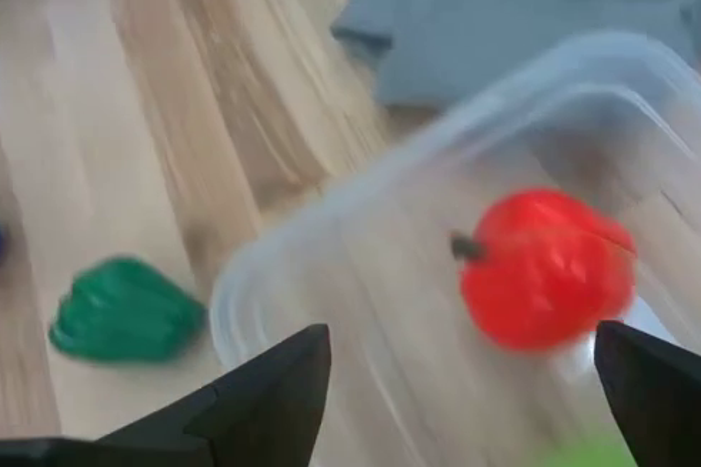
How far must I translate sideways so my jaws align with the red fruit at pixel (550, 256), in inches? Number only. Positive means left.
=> -1.2
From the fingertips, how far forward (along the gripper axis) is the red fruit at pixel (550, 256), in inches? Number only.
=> 1.7
